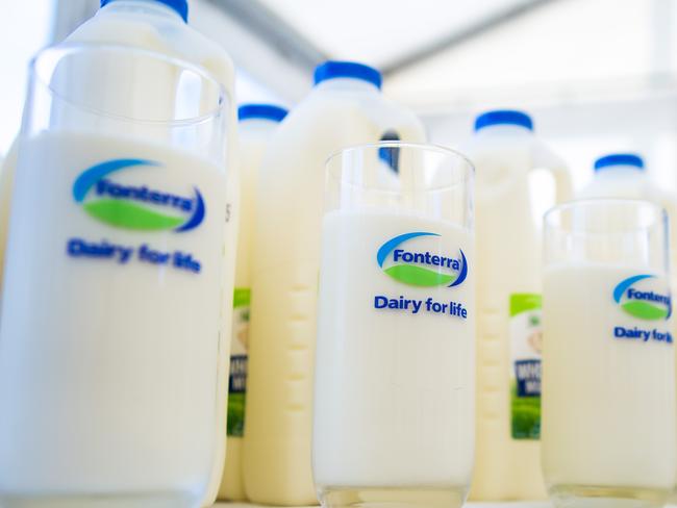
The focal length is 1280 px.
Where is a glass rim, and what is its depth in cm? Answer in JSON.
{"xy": [129, 49], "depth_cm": 48.8}
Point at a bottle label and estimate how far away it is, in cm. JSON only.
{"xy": [239, 361], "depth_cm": 67.6}
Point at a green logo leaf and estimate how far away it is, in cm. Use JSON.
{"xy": [130, 216], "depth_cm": 47.0}
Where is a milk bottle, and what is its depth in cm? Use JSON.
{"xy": [297, 271], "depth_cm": 65.4}
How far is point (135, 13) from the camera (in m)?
0.592
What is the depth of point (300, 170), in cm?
66.4
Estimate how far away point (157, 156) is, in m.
0.477
